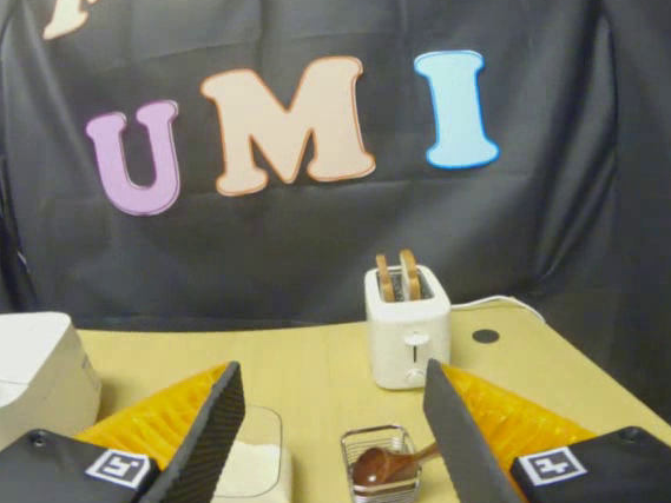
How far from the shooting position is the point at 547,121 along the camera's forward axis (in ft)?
2.428

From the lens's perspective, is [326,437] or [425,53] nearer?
[326,437]

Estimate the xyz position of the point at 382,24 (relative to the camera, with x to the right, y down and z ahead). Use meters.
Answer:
(0.112, -0.600, 0.731)

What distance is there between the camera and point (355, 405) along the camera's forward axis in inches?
21.81

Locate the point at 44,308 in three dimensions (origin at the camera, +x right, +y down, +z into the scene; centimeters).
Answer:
(-83.0, 20.8, 83.4)

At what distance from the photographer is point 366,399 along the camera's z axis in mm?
567

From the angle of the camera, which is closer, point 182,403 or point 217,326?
point 182,403

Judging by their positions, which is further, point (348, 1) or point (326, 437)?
point (348, 1)

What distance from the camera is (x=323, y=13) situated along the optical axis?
2.373ft

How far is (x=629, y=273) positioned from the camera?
0.732m

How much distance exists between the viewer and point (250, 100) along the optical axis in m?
0.772

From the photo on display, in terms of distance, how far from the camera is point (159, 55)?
0.723 metres

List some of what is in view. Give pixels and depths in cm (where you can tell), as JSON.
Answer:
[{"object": "table", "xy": [303, 362], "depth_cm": 68.6}, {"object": "chopstick holder", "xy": [385, 489], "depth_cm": 30.6}, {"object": "toaster", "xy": [406, 333], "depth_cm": 53.1}, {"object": "rice container", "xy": [252, 480]}, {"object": "rice cooker", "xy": [12, 379]}]

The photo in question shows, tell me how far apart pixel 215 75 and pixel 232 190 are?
1.018 feet

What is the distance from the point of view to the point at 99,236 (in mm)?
838

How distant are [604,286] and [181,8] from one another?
1350 mm

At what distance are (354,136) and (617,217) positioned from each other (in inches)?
27.69

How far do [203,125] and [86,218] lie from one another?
16.27 inches
